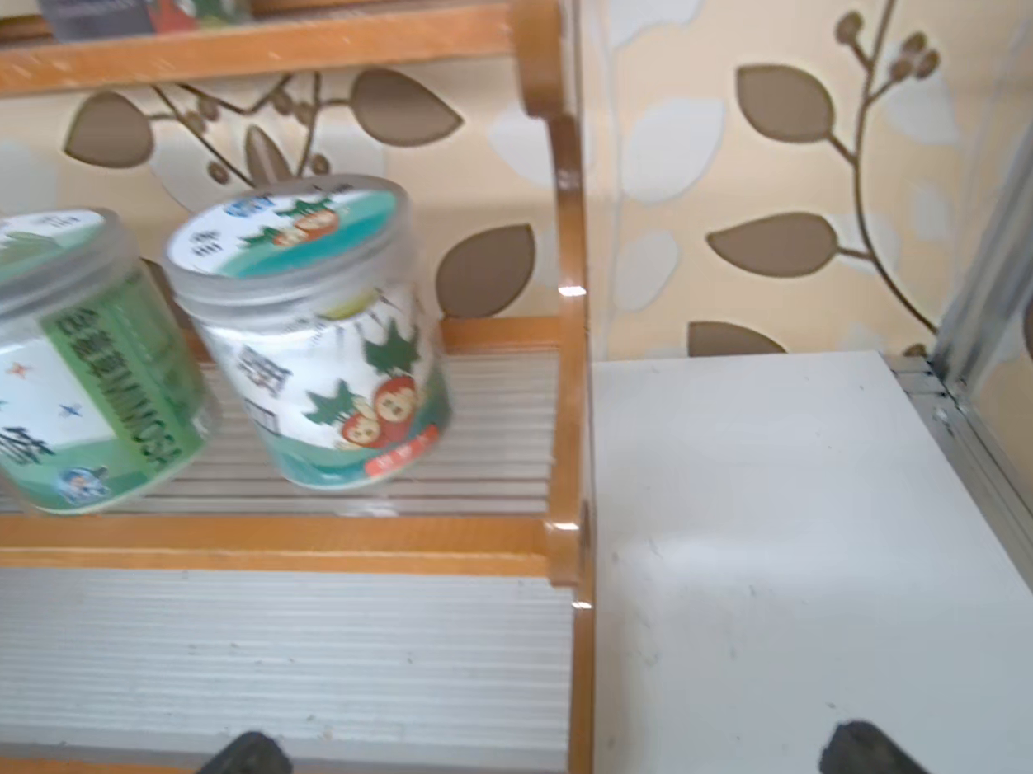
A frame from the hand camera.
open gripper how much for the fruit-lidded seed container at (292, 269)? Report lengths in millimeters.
Somewhere near 73 millimeters.
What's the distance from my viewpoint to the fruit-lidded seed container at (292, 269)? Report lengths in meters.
0.17 meters.
